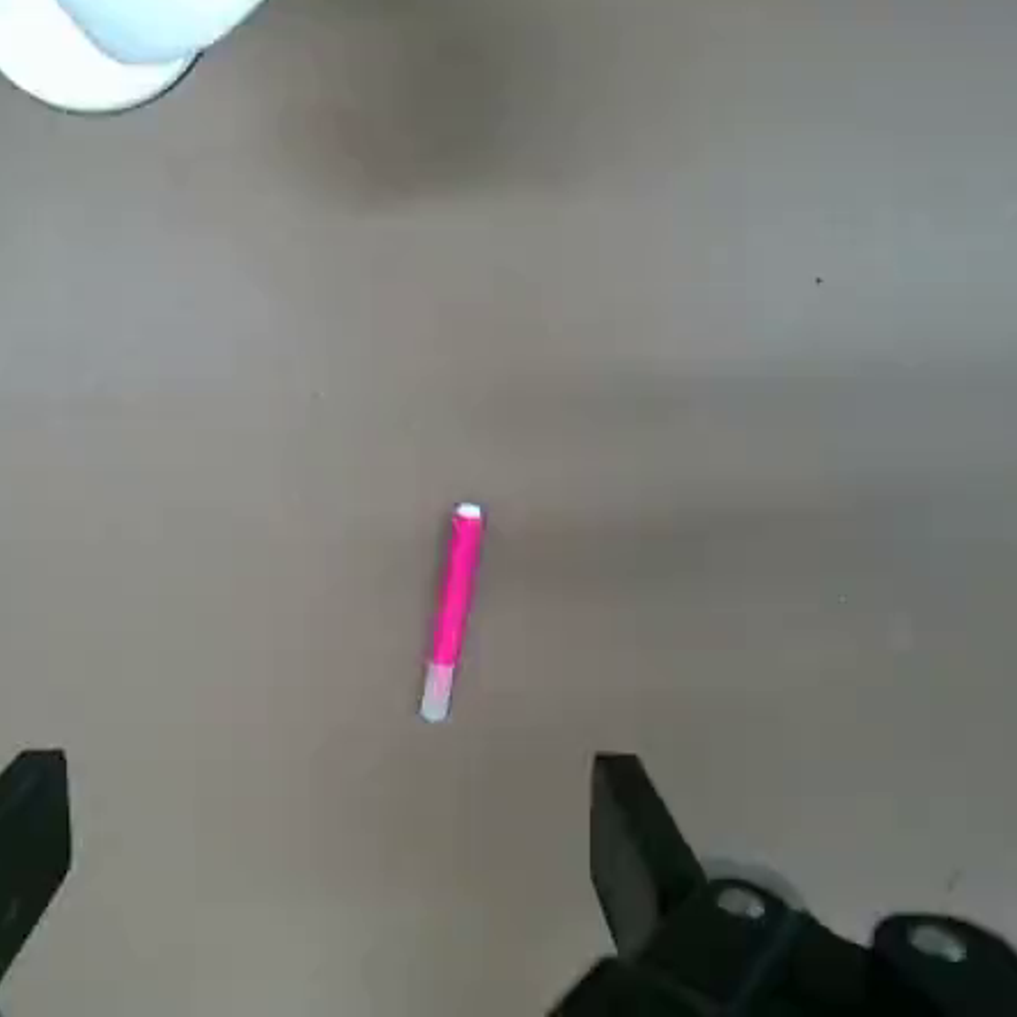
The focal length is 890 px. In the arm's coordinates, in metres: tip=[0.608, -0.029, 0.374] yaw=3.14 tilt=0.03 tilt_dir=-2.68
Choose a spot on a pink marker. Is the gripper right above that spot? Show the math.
Pink marker: at (467, 524)
Going straight down, the gripper lands at: (361, 493)
Error right in the picture ≈ 0.061 m
Error up in the picture ≈ -0.017 m
Picture right, in the arm's axes = (cos(yaw), sin(yaw)) = (cos(3.14), sin(3.14)) = (-1.000, 0.002)
Picture up, in the arm's axes = (-sin(yaw), cos(yaw)) = (-0.002, -1.000)
Move = error right · picture right + error up · picture up = 0.061 · (-1.000, 0.002) + (-0.017) · (-0.002, -1.000) = (-0.061, 0.017) m
Target = tip + move = (0.608, -0.029) + (-0.061, 0.017) = (0.547, -0.012) m
Length of the move = √((-0.061)² + 0.017²) = 0.063 m
Lined up (within 0.02 m)? 0.063 ≥ 0.02, so no
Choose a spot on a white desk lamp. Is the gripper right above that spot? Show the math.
White desk lamp: at (95, 19)
Going straight down, the gripper lands at: (361, 493)
Error right in the picture ≈ -0.069 m
Error up in the picture ≈ 0.169 m
Picture right, in the arm's axes = (cos(yaw), sin(yaw)) = (cos(3.14), sin(3.14)) = (-1.000, 0.002)
Picture up, in the arm's axes = (-sin(yaw), cos(yaw)) = (-0.002, -1.000)
Move = error right · picture right + error up · picture up = -0.069 · (-1.000, 0.002) + 0.169 · (-0.002, -1.000) = (0.069, -0.169) m
Target = tip + move = (0.608, -0.029) + (0.069, -0.169) = (0.677, -0.198) m
Length of the move = √(0.069² + (-0.169)²) = 0.183 m
Lined up (within 0.02 m)? 0.183 ≥ 0.02, so no
